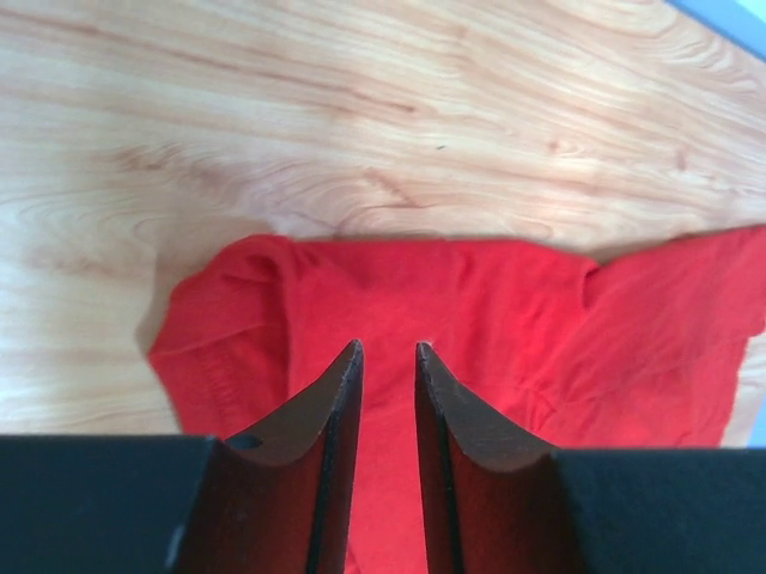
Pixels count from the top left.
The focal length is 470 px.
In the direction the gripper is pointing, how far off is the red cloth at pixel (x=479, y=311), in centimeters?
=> Approx. 8.4 cm.
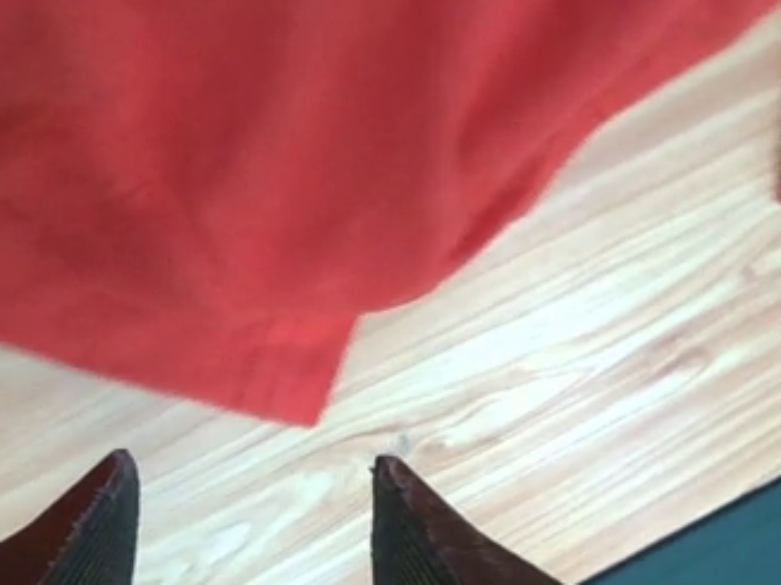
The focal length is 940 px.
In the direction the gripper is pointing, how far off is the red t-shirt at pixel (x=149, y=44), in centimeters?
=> Approx. 8.4 cm.
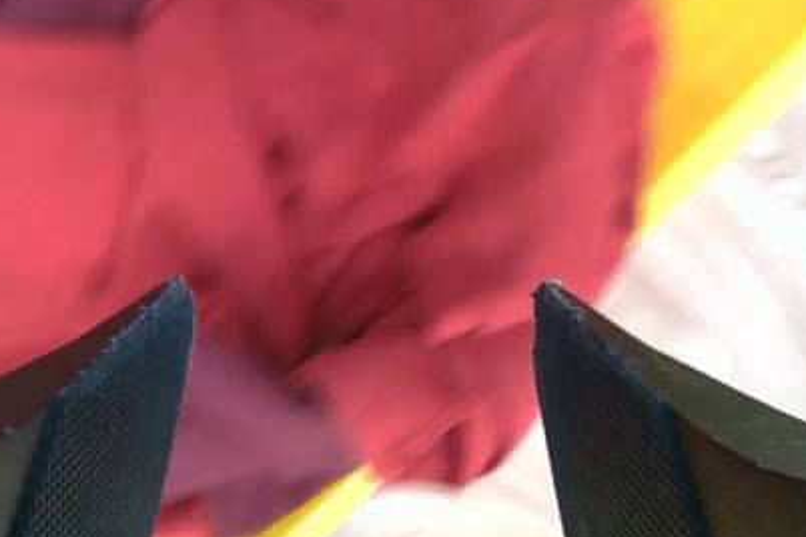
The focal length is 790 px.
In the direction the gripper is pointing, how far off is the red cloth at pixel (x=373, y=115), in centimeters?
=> Approx. 7.0 cm.
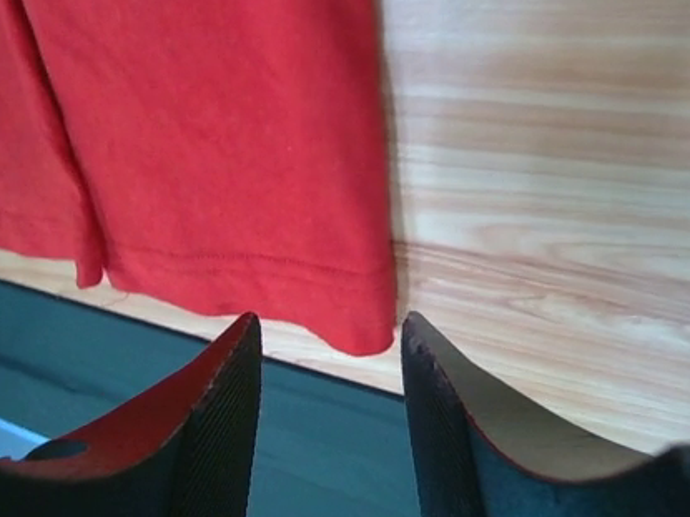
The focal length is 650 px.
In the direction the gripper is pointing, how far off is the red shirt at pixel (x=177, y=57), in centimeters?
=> Approx. 8.9 cm.
